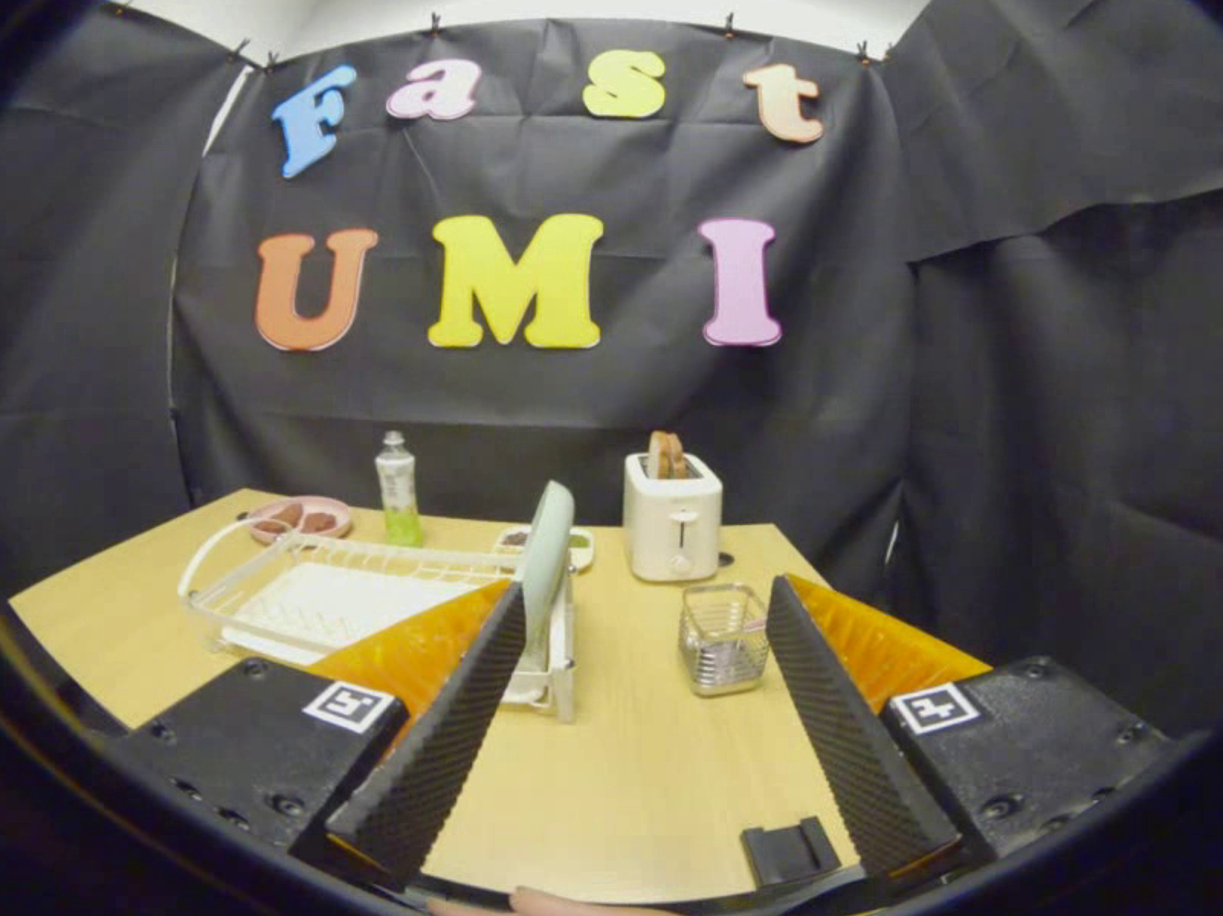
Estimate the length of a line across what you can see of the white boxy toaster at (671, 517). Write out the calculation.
Real size: about 13.1 cm
Endpoints: (623, 517), (719, 517)
Apparent size = 719 - 623 = 96 px
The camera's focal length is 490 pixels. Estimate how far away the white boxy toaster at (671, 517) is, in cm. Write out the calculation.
Depth = focal length * real size / apparent size = 490 * 13.1 / 96 = 66.9 cm
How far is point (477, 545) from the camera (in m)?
0.740
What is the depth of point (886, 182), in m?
1.026
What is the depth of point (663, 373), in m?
0.990
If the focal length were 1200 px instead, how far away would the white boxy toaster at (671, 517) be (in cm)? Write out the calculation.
Depth = focal length * real size / apparent size = 1200 * 13.1 / 96 = 163.8 cm
